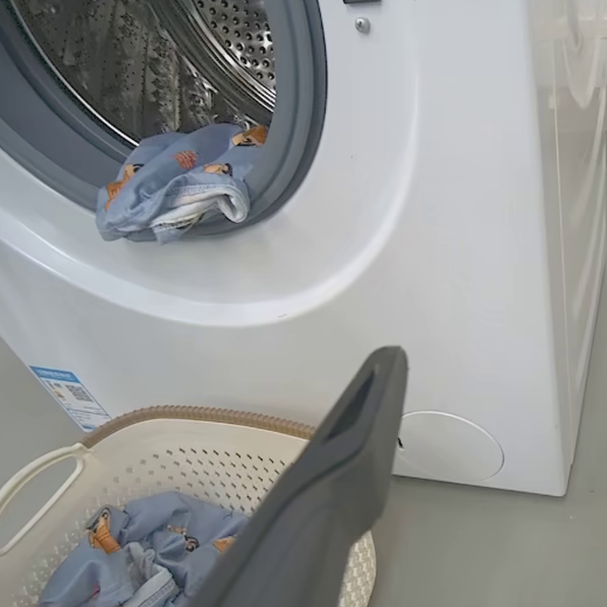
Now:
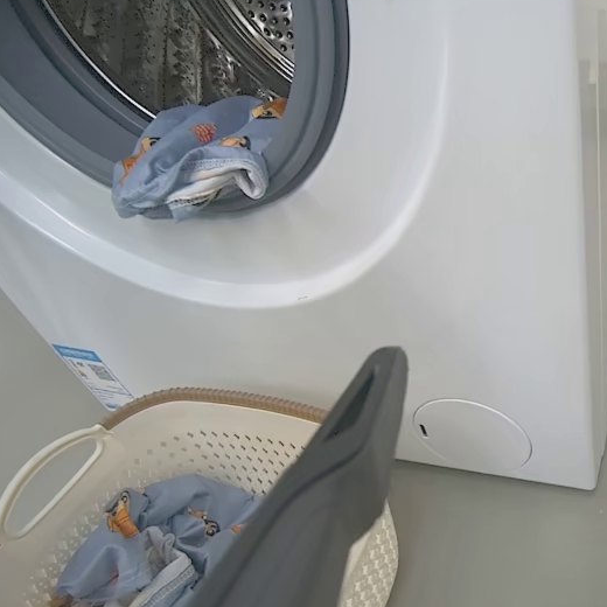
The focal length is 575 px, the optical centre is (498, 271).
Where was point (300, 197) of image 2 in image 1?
[279, 220]
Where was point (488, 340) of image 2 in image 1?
[459, 353]
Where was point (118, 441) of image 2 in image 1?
[98, 459]
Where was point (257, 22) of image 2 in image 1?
[234, 51]
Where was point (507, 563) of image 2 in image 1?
[480, 569]
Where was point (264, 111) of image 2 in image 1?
[244, 139]
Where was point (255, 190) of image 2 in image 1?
[236, 214]
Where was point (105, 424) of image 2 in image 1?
[86, 442]
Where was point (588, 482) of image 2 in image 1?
[559, 489]
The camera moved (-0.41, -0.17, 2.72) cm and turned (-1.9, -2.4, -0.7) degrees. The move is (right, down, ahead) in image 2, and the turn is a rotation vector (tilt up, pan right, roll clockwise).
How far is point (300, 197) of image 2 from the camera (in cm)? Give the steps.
Same point in image 1: (279, 220)
Lens distortion: small
Without the rotation = (279, 220) rotated by (1.9, 2.4, 0.7) degrees = (306, 199)
Disparity in x = 306 − 300 = 6 px, too small to triangulate
Depth ≈ 39.1 cm
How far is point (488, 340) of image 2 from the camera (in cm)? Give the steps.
Same point in image 1: (459, 353)
Lens distortion: small
Without the rotation = (459, 353) rotated by (1.9, 2.4, 0.7) degrees = (482, 333)
Disparity in y = 333 − 340 = -7 px, too small to triangulate
Depth ≈ 40.2 cm
